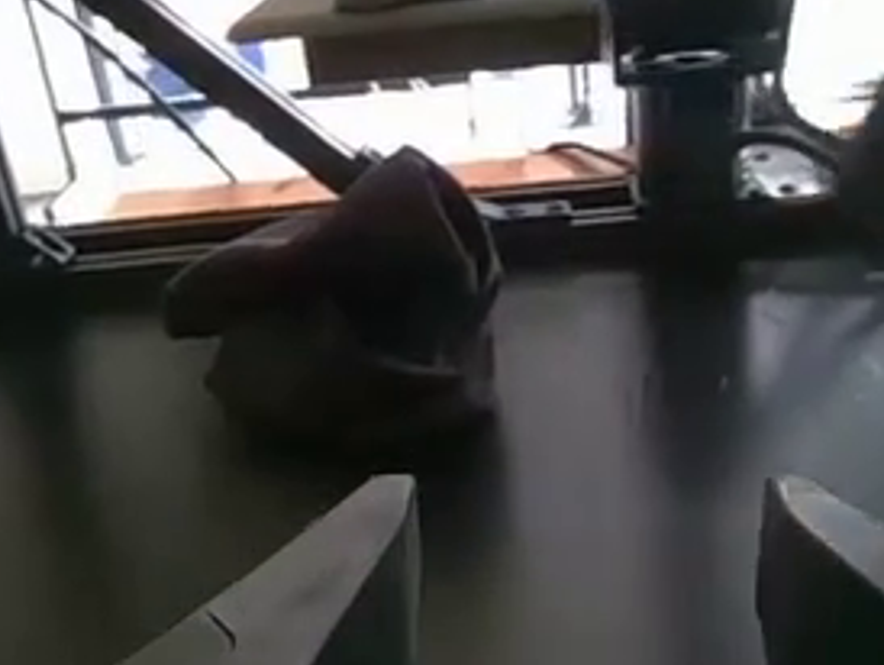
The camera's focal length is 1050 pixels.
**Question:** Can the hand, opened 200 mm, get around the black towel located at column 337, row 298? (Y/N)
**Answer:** Y

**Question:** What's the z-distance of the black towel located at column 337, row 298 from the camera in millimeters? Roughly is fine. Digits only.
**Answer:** 369

